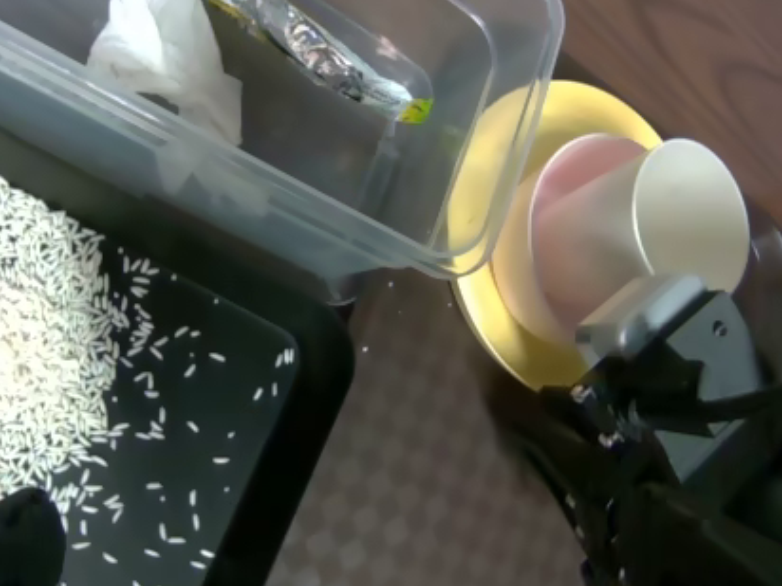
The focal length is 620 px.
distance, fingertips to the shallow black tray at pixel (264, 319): 8 inches.
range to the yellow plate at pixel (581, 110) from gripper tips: 14 inches.
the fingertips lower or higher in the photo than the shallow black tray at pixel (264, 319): Lower.
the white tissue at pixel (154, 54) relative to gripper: Left by 3 inches; up by 2 inches; forward by 8 inches.
